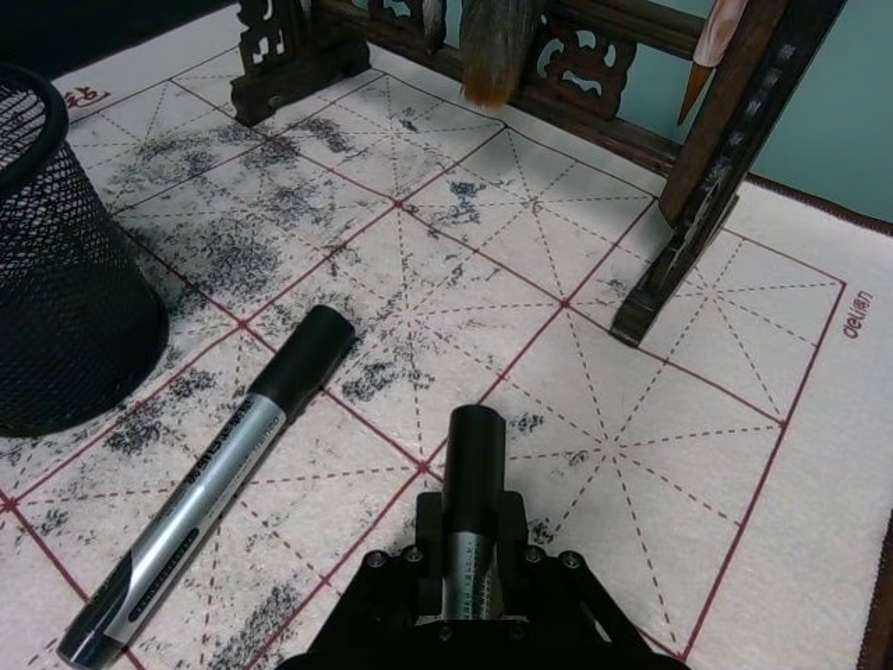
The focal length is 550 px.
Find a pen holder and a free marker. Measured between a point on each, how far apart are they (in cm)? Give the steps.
Pen holder: at (56, 279), depth ≈ 16.8 cm
Free marker: at (225, 489), depth ≈ 18.1 cm
Gap in the image plane ≈ 8.3 cm
Depth gap = 18.1 - 16.8 = 1.3 cm
Distance = √(gap in the image plane² + depth gap²) = √(8.3² + 1.3²) = 8.4 cm
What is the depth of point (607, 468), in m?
0.201
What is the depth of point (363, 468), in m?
0.198
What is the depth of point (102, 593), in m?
0.156
